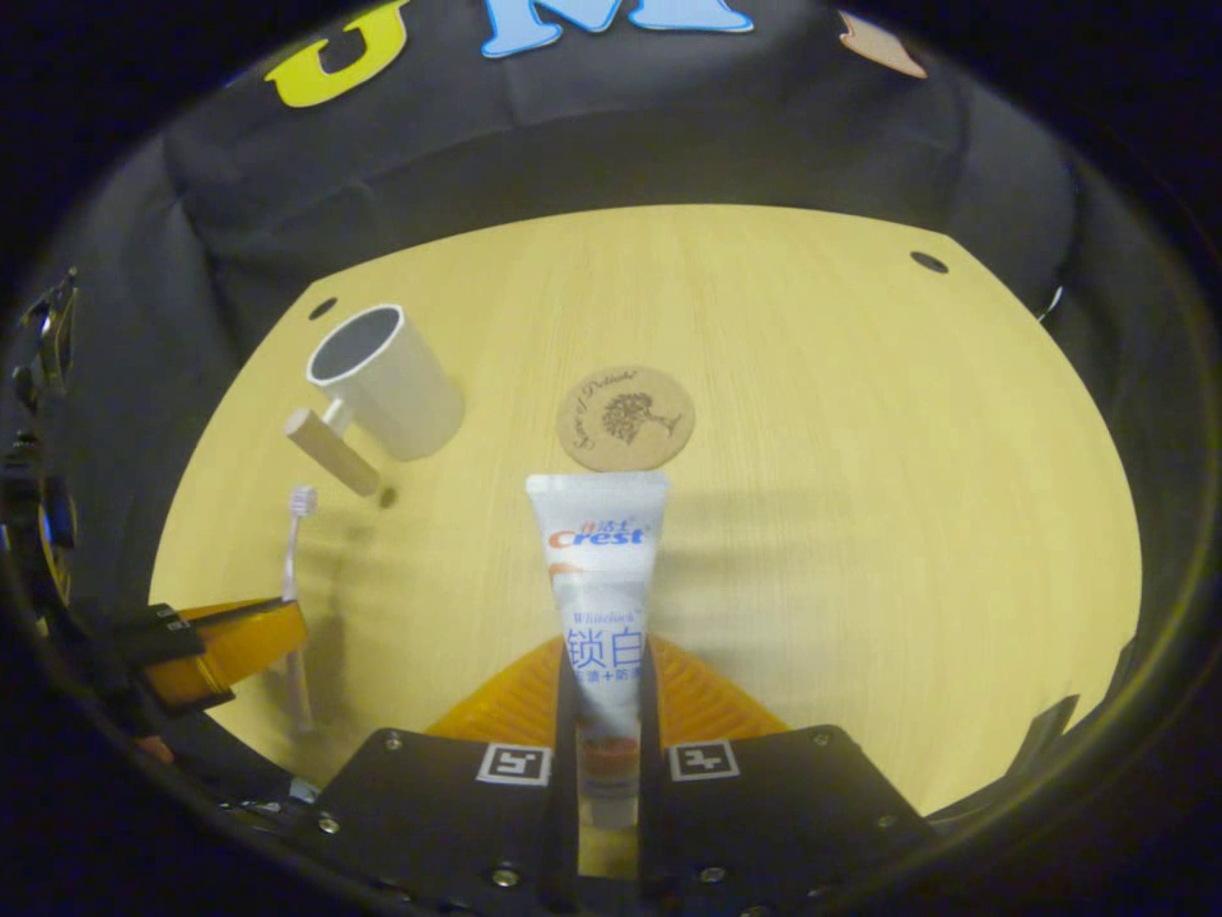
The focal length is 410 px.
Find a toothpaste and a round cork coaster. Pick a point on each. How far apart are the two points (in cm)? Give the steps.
Toothpaste: at (600, 511), depth ≈ 12.0 cm
Round cork coaster: at (629, 405), depth ≈ 26.9 cm
Difference in the image plane ≈ 6.5 cm
Depth difference = 26.9 − 12.0 = 14.9 cm
Distance = √(difference in the image plane² + depth difference²) = √(6.5² + 14.9²) = 16.3 cm
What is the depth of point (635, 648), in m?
0.121
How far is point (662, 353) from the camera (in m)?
0.297
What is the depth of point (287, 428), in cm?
16.5
